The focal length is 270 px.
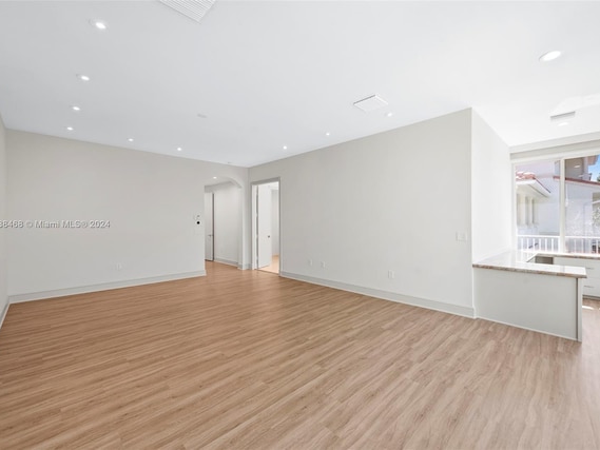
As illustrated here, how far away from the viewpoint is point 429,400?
1991 millimetres

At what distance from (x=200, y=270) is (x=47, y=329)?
3.45m

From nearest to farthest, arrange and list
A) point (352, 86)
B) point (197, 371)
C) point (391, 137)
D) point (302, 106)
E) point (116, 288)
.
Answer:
point (197, 371)
point (352, 86)
point (302, 106)
point (391, 137)
point (116, 288)

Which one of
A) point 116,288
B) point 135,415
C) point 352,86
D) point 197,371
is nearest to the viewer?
point 135,415

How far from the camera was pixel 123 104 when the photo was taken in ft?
12.1

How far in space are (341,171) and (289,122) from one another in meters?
1.54

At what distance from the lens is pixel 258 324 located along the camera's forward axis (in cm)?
360

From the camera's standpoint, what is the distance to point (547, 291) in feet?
10.1

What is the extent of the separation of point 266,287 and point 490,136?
4869 millimetres

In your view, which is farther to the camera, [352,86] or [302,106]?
[302,106]

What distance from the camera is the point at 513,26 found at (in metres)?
2.08

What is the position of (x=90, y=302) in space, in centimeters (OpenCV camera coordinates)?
(-348, 130, 470)

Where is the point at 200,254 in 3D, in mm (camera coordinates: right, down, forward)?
(-2456, 736, 6926)

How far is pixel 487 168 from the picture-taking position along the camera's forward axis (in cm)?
413

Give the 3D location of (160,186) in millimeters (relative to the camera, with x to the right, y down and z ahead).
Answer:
(-3114, -882, 6280)

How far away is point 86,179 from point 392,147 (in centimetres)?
572

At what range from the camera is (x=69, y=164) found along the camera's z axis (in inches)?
206

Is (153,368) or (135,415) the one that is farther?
(153,368)

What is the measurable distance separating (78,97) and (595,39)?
17.7ft

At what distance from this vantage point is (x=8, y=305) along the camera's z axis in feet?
15.0

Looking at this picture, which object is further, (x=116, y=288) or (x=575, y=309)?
(x=116, y=288)

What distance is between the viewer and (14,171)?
476cm

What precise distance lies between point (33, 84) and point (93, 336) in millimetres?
2951
